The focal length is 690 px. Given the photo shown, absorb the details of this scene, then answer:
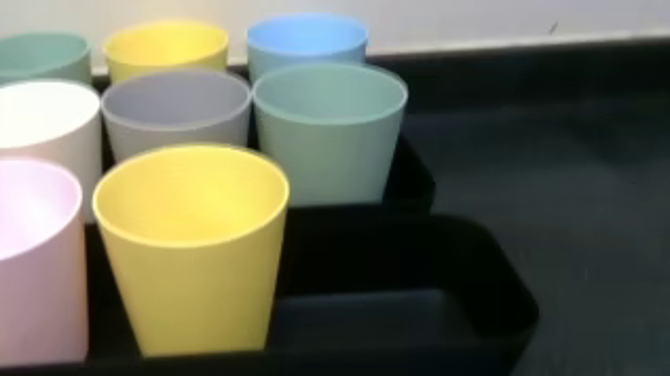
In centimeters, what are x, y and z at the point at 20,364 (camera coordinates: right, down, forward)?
(-12.2, 6.8, 24.6)

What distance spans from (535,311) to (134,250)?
6.09 inches

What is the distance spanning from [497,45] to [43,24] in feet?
1.04

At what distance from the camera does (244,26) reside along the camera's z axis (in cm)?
46.9

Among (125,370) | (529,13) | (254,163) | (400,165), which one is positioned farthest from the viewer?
(529,13)

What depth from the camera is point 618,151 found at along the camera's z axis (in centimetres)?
49.2

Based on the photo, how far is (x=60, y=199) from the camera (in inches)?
10.51

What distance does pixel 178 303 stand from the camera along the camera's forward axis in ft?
0.79

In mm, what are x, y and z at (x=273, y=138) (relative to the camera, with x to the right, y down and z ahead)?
(-31, -24, 337)

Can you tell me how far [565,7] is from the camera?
1.720 ft

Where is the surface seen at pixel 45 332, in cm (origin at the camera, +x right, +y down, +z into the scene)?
(-11.1, 5.5, 24.6)

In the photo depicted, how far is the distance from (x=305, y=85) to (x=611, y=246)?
0.607 feet

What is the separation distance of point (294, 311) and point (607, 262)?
168mm

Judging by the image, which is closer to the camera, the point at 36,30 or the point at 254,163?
the point at 254,163

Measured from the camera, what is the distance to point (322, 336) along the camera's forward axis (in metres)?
0.32

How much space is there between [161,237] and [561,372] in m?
0.18

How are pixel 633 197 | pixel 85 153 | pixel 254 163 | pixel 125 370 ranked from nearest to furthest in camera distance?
1. pixel 125 370
2. pixel 254 163
3. pixel 85 153
4. pixel 633 197

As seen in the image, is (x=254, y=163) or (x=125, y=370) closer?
(x=125, y=370)

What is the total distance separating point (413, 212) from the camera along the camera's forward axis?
332 mm

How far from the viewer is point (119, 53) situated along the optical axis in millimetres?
409

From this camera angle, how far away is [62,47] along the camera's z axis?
0.41m

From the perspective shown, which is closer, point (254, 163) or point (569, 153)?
point (254, 163)

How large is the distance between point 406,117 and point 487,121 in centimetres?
5.7
